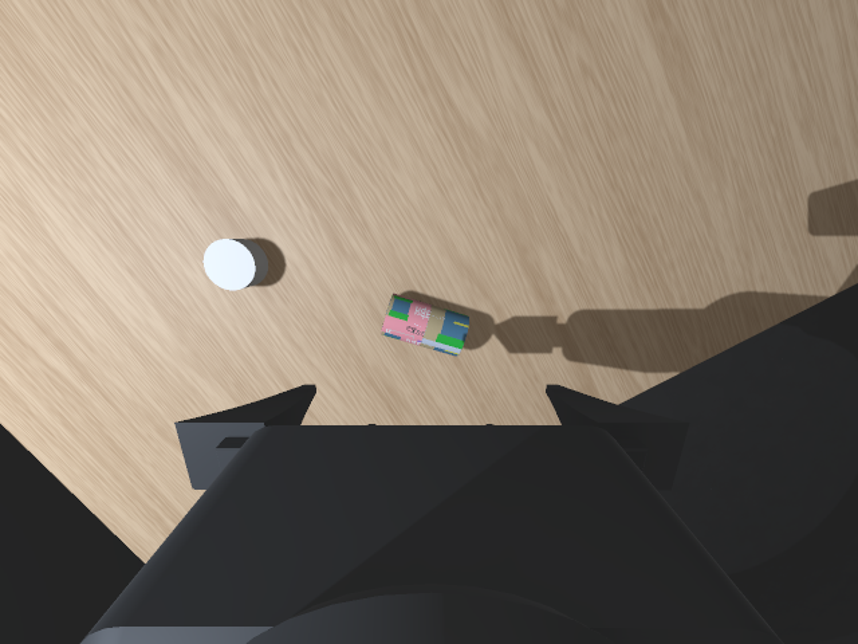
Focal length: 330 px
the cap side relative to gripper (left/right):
left
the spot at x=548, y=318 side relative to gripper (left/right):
right
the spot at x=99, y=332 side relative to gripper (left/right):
left
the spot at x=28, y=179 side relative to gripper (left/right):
left
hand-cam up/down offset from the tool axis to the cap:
41 mm up
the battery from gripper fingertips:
96 mm
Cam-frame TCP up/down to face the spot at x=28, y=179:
up
